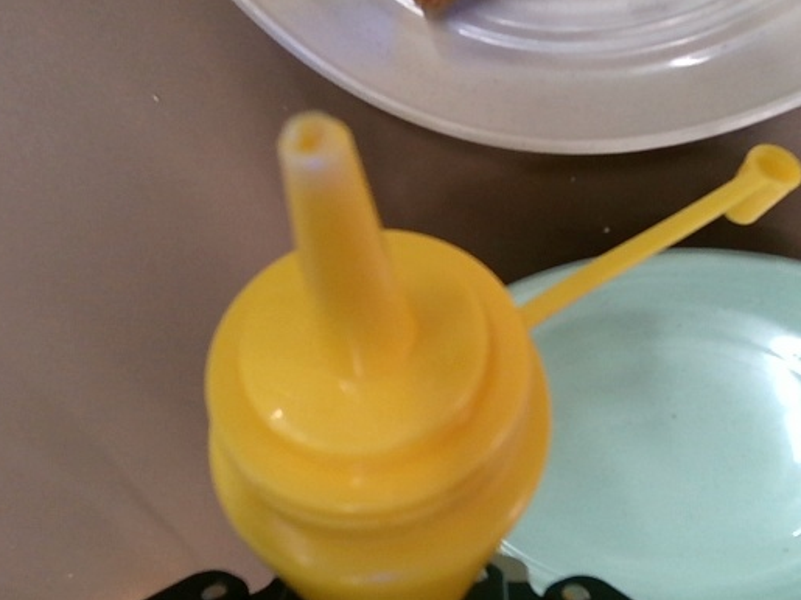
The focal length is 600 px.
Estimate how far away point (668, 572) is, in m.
0.243
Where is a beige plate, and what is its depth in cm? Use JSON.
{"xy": [607, 75], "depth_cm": 13.8}
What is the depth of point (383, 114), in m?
0.169
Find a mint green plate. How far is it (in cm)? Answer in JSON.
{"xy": [731, 450], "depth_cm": 20.1}
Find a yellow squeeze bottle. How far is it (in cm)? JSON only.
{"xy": [377, 418], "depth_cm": 7.1}
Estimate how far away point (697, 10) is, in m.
0.131
